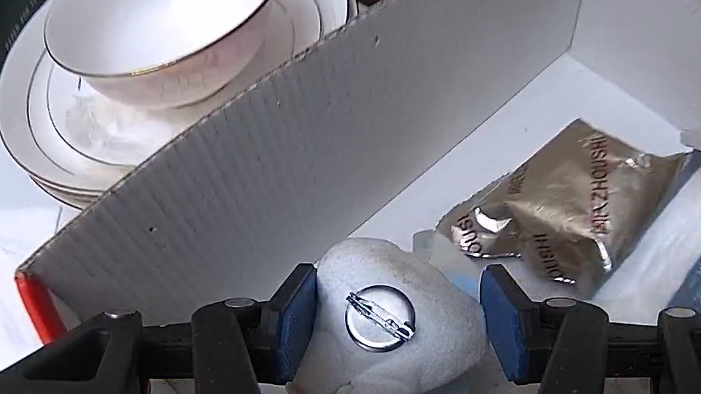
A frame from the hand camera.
- If an opening were sized for the round silver pin badge but the white bowl at pixel column 164, row 17 needed to pass through, would it be too narrow or too wide?
= too narrow
- If a report wrongly lists one of the round silver pin badge or the white bowl at pixel column 164, row 17 as the smaller, which one does it list?
= the white bowl
